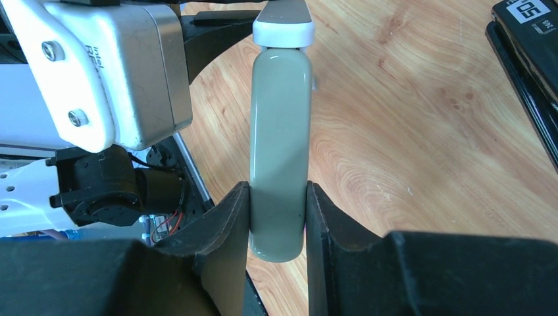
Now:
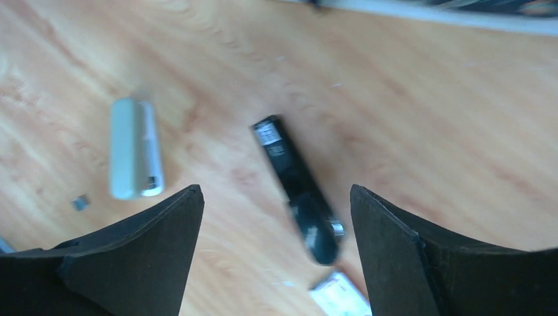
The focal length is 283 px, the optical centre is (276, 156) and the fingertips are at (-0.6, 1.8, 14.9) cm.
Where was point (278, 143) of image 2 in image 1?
[542, 19]
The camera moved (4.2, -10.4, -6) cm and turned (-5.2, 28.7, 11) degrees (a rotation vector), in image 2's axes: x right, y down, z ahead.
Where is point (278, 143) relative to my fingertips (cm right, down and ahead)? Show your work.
In image 1: (542, 19)
Lens distortion: small
Without the rotation = (542, 19) rotated by (5.2, -28.7, -11) degrees = (332, -4)
Parallax in y = -4 − 143 = -147 px
Pixels from centre = -4 − 156 = -160 px
Depth = (focal length × move down − pixels from centre × move ahead) ÷ parallax = (283 × (-10.4) − (-160) × (-6)) ÷ (-147) = (-2943.2 − 960) ÷ (-147) = -3903.2 ÷ (-147) = 26.6 cm
Right of the camera = (x − centre x) × depth ÷ focal length = (278 − 276) × 26.6 ÷ 283 = 0.2 cm
Down from the camera = (y − centre y) × depth ÷ focal length = (143 − 156) × 26.6 ÷ 283 = -1.2 cm
From the fingertips = (right, down, depth) − fingertips = (0.2, -1.2, 26.6) − (-0.6, 1.8, 14.9) = (0.8, -3.0, 11.7) cm
Between the fingers? no
